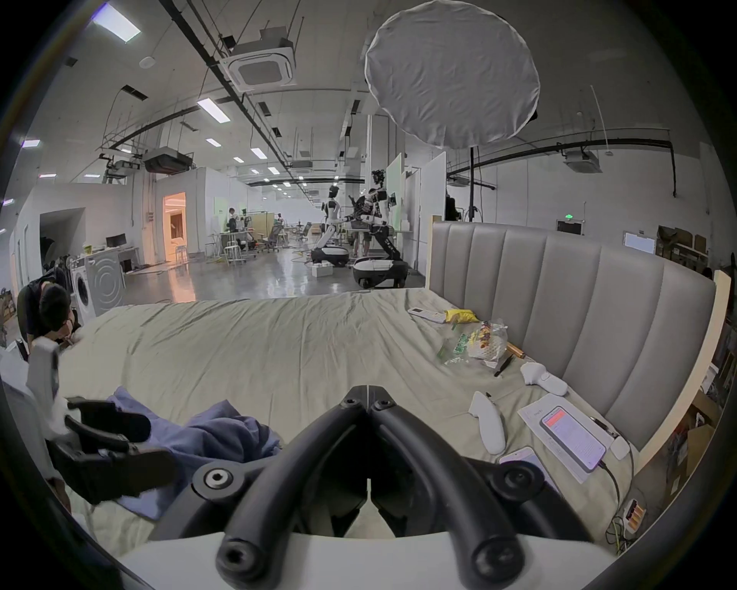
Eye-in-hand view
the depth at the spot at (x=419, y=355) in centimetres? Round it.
approximately 55 centimeters

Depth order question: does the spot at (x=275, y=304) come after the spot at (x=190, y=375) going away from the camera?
yep

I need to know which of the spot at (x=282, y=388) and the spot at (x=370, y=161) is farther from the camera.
the spot at (x=370, y=161)

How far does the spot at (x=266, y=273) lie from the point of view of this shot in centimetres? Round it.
approximately 381 centimeters

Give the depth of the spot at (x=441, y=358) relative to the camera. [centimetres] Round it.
approximately 53 centimeters

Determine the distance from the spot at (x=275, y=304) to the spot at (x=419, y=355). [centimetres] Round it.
approximately 64 centimeters

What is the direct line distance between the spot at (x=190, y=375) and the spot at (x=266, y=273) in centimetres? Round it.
approximately 376 centimeters

